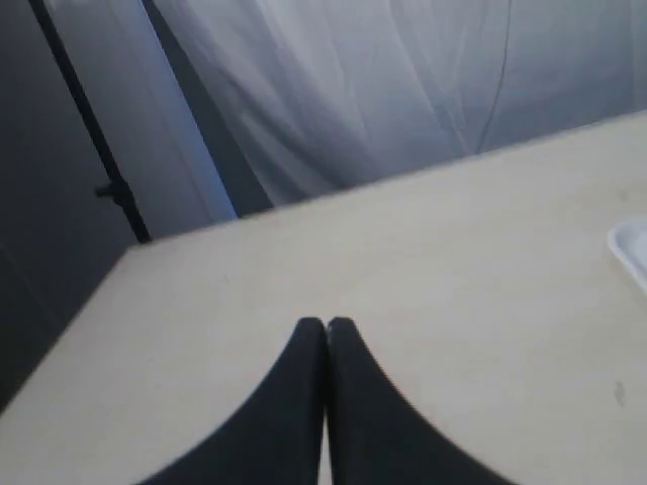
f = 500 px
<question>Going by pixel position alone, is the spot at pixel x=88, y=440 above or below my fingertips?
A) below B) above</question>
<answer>A)</answer>
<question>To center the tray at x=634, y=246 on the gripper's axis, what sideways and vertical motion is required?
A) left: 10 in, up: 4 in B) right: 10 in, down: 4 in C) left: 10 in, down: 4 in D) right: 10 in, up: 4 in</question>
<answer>B)</answer>
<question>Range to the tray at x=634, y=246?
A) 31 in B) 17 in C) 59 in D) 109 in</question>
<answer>B)</answer>
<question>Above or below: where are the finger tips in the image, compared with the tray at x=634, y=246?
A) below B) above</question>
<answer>A)</answer>
